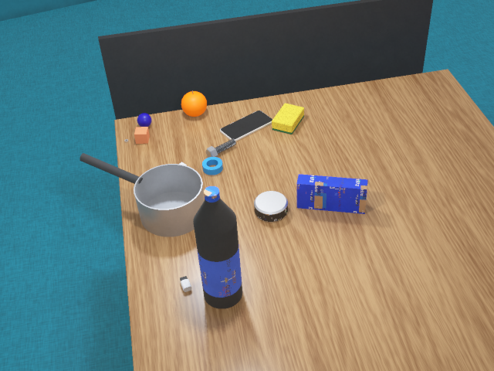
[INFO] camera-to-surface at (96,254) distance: 2.68m
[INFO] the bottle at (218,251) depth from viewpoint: 1.35m
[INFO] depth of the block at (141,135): 1.91m
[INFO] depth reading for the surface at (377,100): 2.03m
